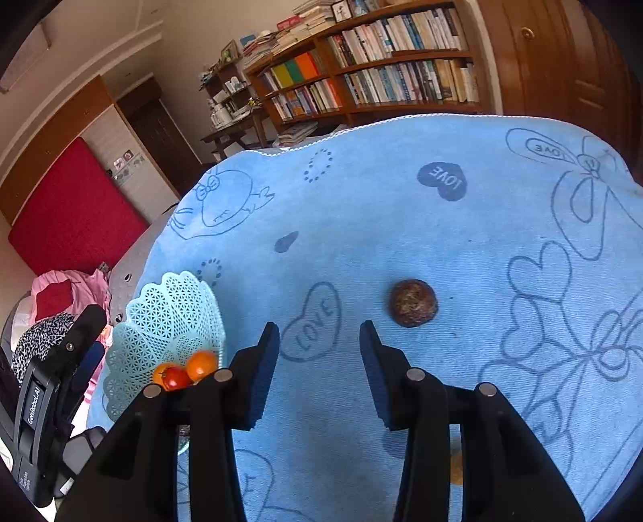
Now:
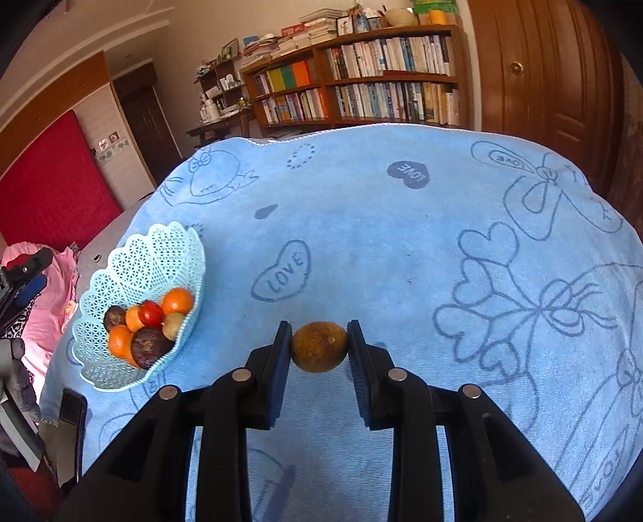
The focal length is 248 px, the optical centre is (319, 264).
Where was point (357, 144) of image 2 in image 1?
[379, 145]
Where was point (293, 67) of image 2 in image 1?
[296, 60]
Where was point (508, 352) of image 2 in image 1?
[553, 411]
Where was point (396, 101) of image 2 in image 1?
[410, 83]
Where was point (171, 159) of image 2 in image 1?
[191, 167]
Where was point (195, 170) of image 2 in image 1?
[204, 197]
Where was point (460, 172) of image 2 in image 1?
[500, 173]
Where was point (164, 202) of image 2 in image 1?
[177, 236]
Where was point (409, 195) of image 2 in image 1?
[447, 212]
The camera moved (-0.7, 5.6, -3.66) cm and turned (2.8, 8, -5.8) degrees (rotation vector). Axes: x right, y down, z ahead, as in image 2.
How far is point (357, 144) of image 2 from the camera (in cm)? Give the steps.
Same point in image 1: (379, 145)
Lens distortion: too large to triangulate
Estimated depth ≈ 41.2 cm
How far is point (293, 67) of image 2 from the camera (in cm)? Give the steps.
Same point in image 1: (296, 60)
Lens distortion: too large to triangulate
Estimated depth ≈ 132.3 cm
